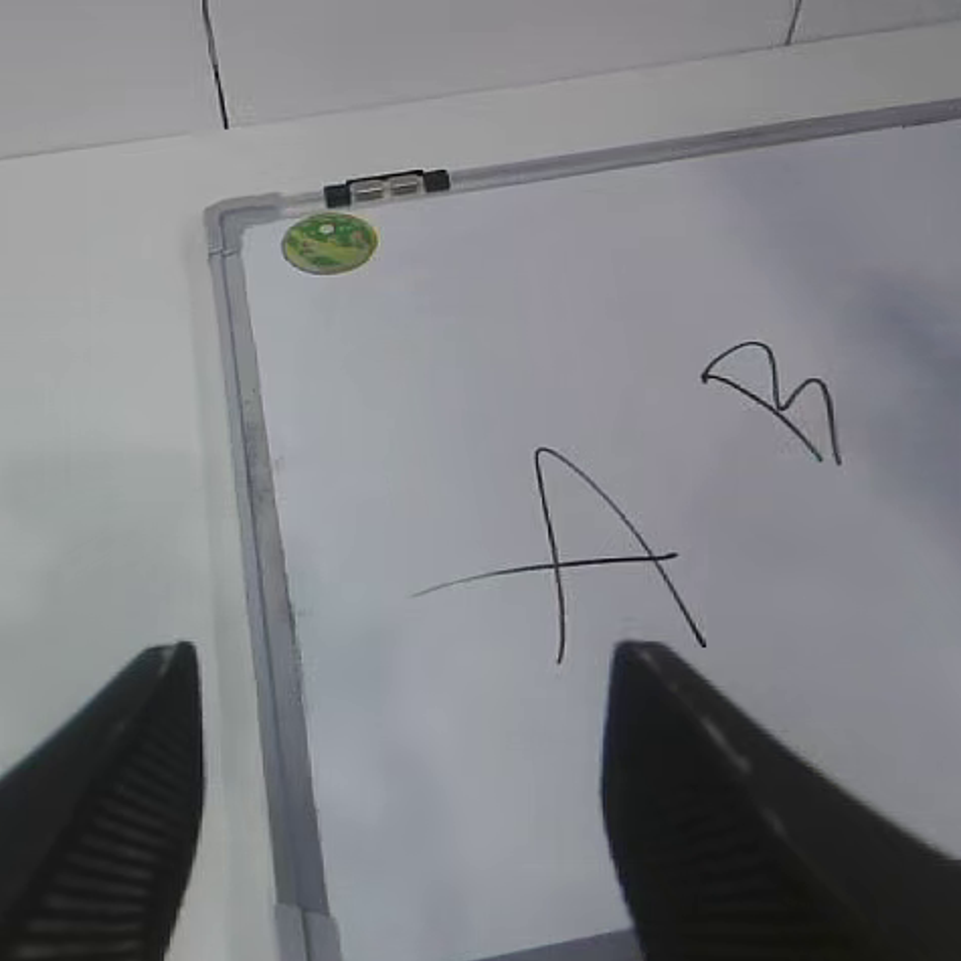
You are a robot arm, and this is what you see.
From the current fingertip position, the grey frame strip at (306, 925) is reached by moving 30mm left, 196mm down and 155mm forward.
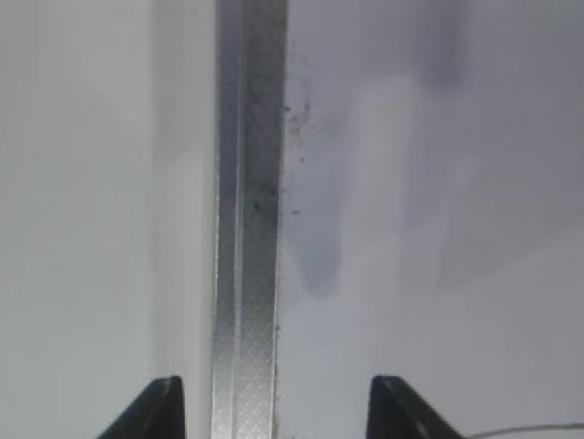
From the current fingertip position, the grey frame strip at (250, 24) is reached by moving 6mm left, 76mm up and 53mm forward.
